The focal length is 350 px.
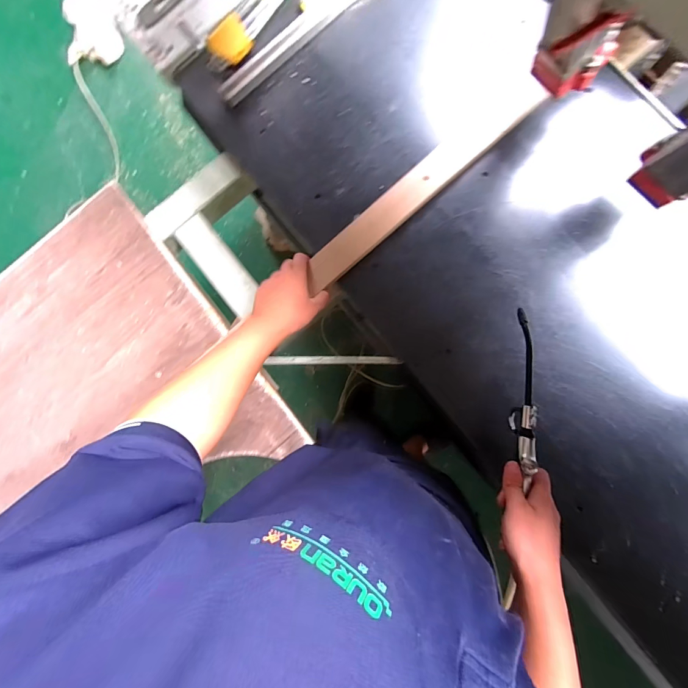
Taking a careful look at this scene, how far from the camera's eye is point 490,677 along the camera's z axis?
0.188 meters

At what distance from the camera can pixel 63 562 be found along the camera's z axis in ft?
0.577

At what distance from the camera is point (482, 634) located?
0.702 ft

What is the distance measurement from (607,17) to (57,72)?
1.957 metres

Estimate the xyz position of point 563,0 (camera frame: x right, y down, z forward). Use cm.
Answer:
(22.3, -34.8, 35.1)

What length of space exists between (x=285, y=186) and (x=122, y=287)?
0.323 metres

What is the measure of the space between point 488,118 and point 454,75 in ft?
0.318

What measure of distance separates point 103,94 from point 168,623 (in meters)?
1.905

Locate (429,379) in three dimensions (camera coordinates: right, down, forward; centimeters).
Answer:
(13.5, 5.6, 54.5)

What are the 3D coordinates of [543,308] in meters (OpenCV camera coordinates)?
(0.301, -0.054, 0.520)

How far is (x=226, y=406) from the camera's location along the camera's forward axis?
402mm

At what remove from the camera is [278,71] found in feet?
1.899

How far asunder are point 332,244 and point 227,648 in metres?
0.484

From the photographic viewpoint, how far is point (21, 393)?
591 millimetres

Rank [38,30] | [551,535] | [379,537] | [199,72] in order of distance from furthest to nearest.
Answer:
[38,30] → [199,72] → [551,535] → [379,537]

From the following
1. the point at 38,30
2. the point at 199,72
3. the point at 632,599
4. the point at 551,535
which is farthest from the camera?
the point at 38,30

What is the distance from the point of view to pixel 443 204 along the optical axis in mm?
544

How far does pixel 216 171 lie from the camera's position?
61.1 cm

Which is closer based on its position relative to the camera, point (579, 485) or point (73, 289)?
point (579, 485)

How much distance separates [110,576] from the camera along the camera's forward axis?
7.00 inches

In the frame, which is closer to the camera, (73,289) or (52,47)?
(73,289)

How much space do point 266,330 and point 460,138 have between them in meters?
0.425

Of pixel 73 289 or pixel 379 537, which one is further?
pixel 73 289
